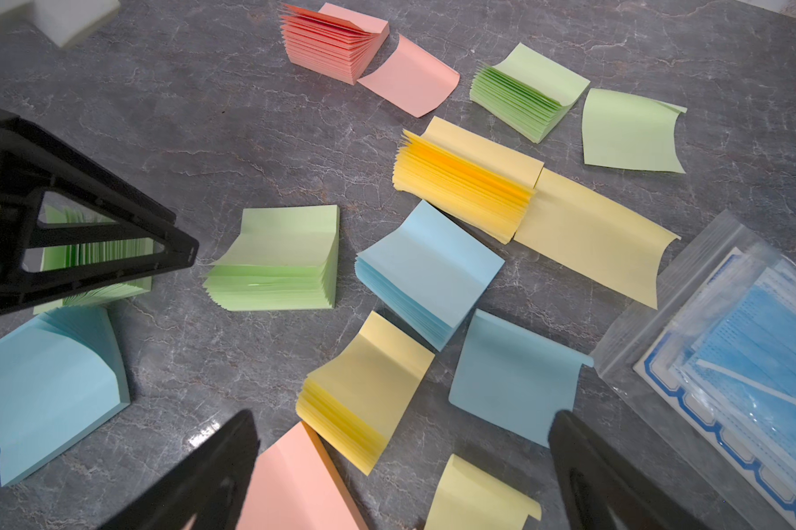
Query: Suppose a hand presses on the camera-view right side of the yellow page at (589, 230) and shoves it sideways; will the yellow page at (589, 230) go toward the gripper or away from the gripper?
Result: Toward the gripper
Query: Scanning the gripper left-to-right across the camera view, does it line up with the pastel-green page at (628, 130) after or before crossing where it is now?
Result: After
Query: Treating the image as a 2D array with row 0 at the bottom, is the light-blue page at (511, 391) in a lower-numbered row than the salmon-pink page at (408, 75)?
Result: Yes
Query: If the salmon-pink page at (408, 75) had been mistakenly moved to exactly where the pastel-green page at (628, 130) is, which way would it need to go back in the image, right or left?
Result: Left
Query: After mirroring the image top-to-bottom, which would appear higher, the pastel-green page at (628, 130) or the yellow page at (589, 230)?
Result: The yellow page
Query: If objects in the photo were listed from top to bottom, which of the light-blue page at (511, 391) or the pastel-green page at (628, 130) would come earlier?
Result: The pastel-green page
